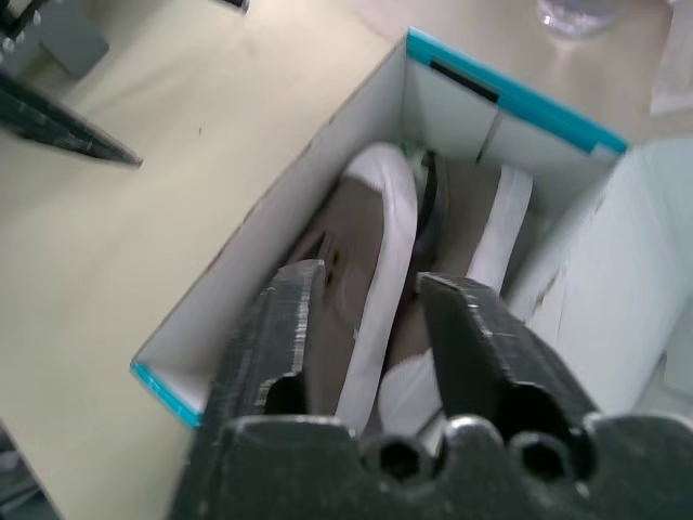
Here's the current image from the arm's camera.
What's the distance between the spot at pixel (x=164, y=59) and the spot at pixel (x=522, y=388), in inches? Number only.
14.6
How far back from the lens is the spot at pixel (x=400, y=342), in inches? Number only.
7.8
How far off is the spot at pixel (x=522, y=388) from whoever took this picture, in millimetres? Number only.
63
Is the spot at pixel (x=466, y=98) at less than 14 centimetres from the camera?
No.
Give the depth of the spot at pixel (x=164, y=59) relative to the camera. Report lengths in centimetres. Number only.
34.0
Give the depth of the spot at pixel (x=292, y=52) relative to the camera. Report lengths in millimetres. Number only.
338
